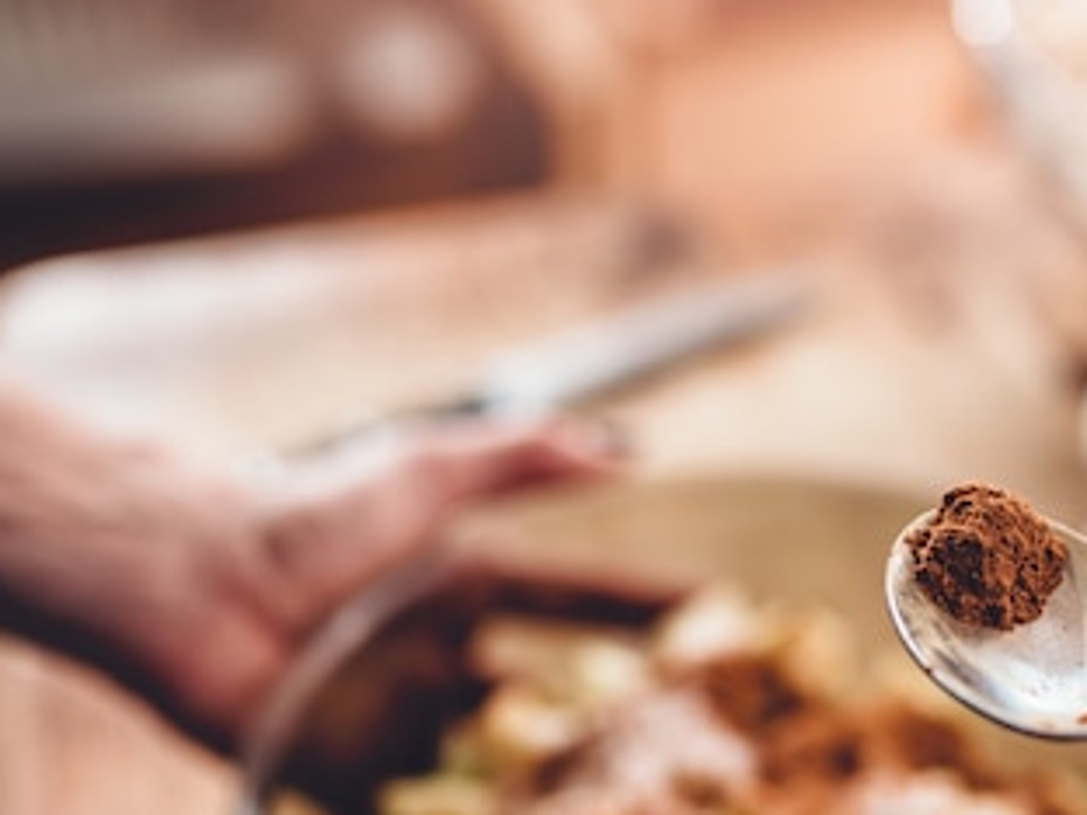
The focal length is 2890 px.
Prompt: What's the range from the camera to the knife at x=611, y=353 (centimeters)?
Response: 73.7 centimeters

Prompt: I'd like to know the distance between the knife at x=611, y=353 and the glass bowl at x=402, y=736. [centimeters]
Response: 16.2 centimeters

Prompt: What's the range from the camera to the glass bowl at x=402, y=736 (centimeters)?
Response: 61.6 centimeters

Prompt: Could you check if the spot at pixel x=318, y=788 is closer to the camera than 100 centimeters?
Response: yes

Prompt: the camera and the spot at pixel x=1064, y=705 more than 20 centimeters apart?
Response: yes

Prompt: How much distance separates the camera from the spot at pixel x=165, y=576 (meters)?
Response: 0.617 meters

